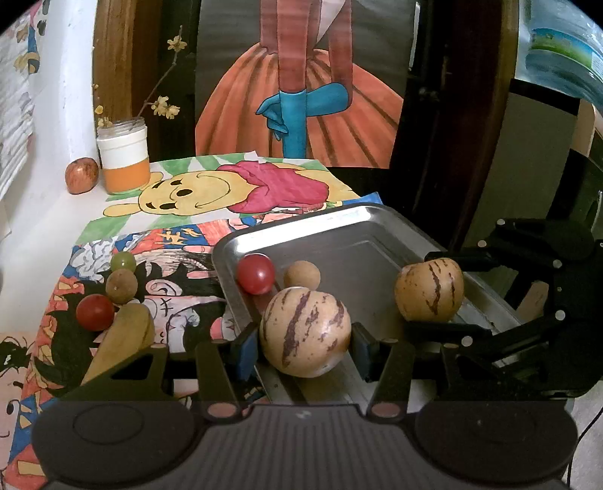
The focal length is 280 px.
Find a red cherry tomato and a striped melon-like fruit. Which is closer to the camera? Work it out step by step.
Red cherry tomato: at (254, 269), depth ≈ 20.9 cm
Striped melon-like fruit: at (304, 327), depth ≈ 13.2 cm
Depths: 13.2 < 20.9
Closer to the camera: striped melon-like fruit
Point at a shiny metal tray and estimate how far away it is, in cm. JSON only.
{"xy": [358, 245], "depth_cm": 27.3}
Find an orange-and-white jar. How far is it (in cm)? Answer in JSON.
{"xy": [122, 143], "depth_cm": 31.2}
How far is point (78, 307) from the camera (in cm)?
15.3
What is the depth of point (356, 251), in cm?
26.7
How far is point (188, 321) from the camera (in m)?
0.190
